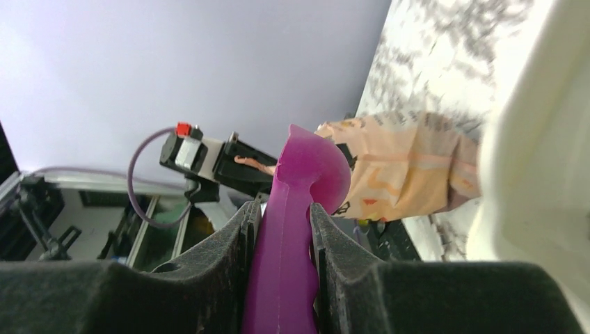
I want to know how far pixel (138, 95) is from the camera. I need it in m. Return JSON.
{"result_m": 0.772}
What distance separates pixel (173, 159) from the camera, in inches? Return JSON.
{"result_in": 18.1}
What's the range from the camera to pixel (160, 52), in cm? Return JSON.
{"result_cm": 71.3}
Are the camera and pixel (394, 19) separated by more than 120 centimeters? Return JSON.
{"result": false}
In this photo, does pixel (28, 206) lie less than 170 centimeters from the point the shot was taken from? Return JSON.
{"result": true}
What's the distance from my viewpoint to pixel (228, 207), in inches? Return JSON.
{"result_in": 26.2}
